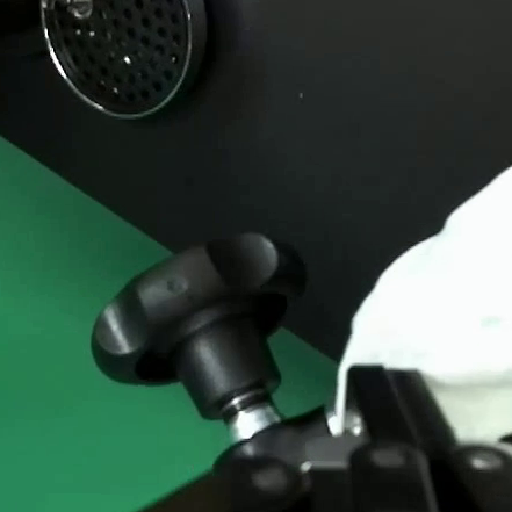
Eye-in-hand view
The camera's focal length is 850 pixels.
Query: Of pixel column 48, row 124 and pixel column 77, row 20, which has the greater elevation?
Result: pixel column 77, row 20
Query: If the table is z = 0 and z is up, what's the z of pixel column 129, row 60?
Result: 2.8 cm
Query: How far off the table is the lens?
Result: 39.0 cm
